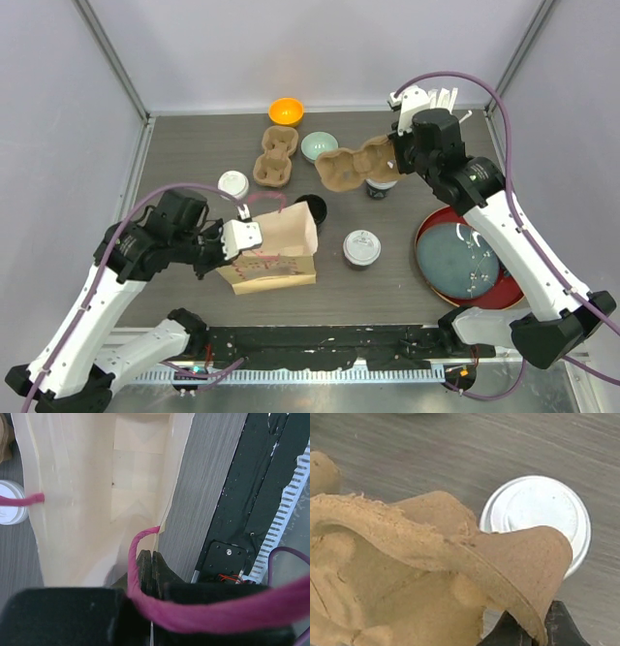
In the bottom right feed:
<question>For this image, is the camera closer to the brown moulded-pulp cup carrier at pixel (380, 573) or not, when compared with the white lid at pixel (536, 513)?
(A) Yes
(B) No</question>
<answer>A</answer>
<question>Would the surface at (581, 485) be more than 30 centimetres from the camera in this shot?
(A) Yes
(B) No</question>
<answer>A</answer>
